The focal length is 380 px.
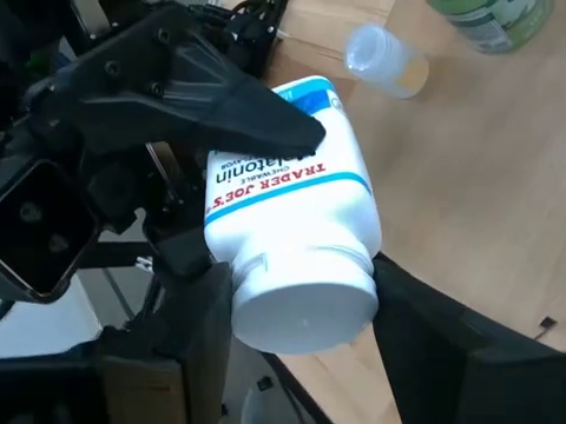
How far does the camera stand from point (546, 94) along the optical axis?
0.734 feet

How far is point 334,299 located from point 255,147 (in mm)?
50

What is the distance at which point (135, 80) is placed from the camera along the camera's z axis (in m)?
0.13

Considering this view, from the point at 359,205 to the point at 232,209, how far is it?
0.111ft

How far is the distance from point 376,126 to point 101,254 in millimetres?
482

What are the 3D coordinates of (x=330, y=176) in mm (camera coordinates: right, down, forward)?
(13, -10, 104)

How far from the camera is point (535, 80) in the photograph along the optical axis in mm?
227

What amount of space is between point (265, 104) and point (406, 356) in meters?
0.08

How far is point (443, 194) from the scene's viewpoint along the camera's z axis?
261 mm

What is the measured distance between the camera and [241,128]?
0.11 metres

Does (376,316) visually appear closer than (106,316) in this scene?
Yes

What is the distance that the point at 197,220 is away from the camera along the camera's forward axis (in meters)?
0.18

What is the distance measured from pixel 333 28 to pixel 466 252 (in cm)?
37.8

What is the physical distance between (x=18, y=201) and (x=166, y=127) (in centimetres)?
5.8

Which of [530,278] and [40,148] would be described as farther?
[530,278]

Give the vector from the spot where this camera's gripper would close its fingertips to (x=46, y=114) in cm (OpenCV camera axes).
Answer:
(-8.2, -5.0, 1.0)

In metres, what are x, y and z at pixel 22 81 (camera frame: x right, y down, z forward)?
(-0.090, -0.045, 0.127)

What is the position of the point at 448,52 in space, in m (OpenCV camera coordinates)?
(0.112, -0.108, 0.262)

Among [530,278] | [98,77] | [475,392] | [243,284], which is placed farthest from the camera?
[530,278]

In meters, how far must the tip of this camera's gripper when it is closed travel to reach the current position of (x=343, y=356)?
0.41

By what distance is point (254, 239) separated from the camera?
0.323 ft

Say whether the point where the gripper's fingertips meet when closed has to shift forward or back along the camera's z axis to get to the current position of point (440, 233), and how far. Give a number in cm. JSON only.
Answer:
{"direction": "forward", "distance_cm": 15.1}

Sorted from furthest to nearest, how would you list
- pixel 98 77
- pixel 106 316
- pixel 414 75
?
pixel 106 316 > pixel 414 75 > pixel 98 77

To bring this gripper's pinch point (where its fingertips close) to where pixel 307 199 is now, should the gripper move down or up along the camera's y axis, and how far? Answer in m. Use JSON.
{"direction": "up", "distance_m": 0.022}

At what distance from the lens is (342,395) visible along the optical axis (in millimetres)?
475

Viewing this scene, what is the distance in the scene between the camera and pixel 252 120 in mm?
116

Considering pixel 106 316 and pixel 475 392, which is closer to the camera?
pixel 475 392
